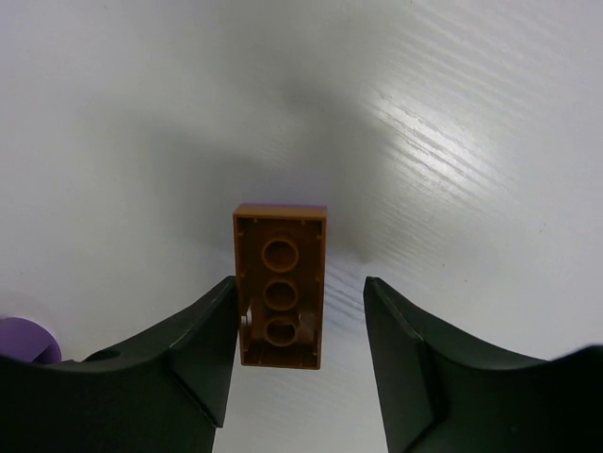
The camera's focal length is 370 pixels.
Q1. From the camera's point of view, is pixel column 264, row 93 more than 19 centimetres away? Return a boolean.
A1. false

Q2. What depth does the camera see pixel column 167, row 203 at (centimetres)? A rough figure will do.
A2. 16 centimetres

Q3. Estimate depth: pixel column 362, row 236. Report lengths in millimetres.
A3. 158 millimetres

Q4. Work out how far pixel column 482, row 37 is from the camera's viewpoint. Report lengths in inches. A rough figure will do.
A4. 5 inches

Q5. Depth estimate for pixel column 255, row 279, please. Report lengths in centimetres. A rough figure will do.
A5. 14 centimetres

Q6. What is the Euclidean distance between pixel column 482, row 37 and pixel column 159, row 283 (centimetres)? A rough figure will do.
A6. 16 centimetres

